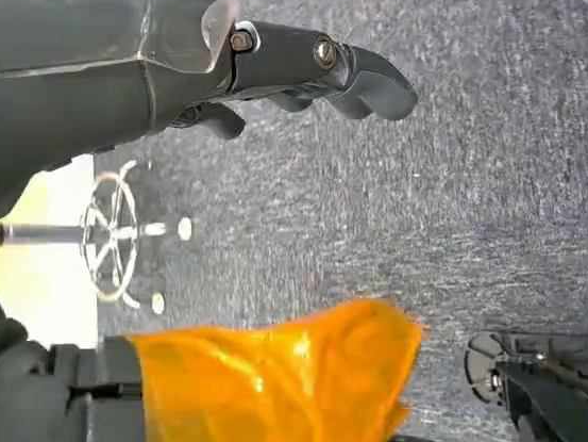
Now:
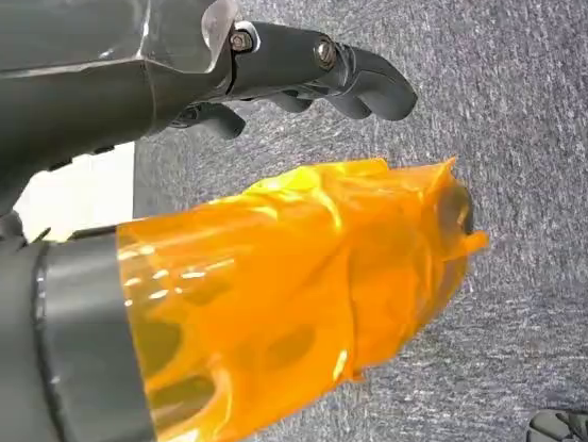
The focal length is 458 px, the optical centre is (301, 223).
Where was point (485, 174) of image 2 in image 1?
[437, 115]
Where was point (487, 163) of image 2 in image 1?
[439, 105]
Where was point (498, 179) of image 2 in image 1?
[449, 120]
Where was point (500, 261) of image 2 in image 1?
[448, 199]
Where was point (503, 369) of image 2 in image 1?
[447, 297]
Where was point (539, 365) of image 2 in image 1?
[479, 293]
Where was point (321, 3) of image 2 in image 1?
out of view
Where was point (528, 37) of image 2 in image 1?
out of view
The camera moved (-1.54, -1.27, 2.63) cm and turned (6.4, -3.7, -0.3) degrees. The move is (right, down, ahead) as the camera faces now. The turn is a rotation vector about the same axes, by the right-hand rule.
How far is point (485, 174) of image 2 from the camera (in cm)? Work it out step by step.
In image 1: (437, 115)
Lens distortion: small
With the camera's turn undone = (437, 115) rotated by (-6.4, 3.7, 0.3) degrees = (467, 167)
Disparity in x = 467 − 485 = -18 px
Pixels from centre = 467 − 301 = 166 px
Depth = (focal length × move right − pixels from centre × move ahead) / disparity = (458 × (-1.54) − 166 × 2.63) / (-18) = (-705.32 − 436.58) / (-18) = -1141.9 / (-18) = 63.4 cm
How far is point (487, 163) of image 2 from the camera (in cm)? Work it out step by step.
In image 1: (439, 105)
Lens distortion: small
With the camera's turn undone = (439, 105) rotated by (-6.4, 3.7, 0.3) degrees = (469, 157)
Disparity in x = 469 − 487 = -18 px
Pixels from centre = 469 − 301 = 168 px
Depth = (focal length × move right − pixels from centre × move ahead) / disparity = (458 × (-1.54) − 168 × 2.63) / (-18) = (-705.32 − 441.84) / (-18) = -1147.16 / (-18) = 63.7 cm
